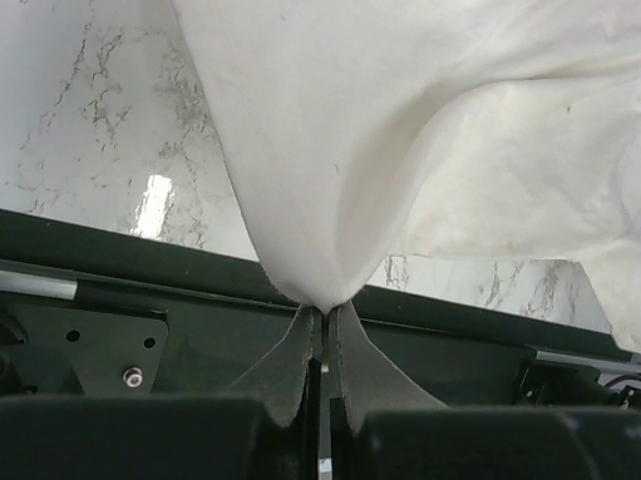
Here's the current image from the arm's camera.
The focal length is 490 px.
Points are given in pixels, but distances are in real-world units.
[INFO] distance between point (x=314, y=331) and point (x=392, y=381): 3 centimetres
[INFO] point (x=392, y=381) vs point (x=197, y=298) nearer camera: Point (x=392, y=381)
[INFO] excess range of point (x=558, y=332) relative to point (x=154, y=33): 33 centimetres
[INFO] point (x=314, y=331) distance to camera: 11 centimetres
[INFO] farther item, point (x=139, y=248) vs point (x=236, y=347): Point (x=236, y=347)
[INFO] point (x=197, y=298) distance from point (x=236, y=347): 4 centimetres
